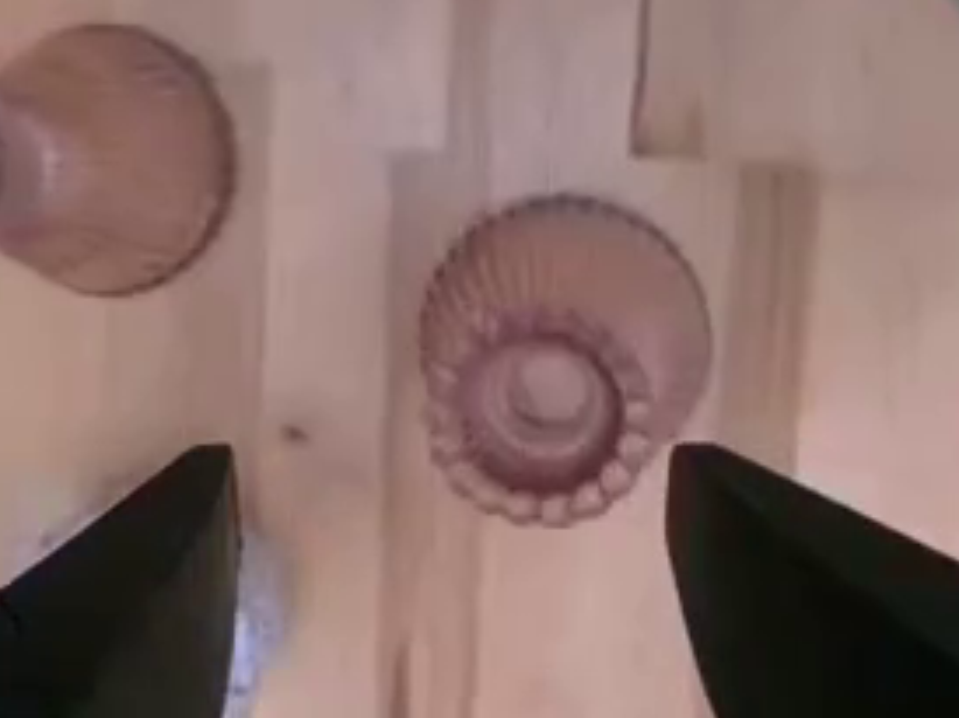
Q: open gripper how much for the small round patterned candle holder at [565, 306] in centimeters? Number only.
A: 6.9
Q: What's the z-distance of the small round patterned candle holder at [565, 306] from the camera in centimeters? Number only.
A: 28.1
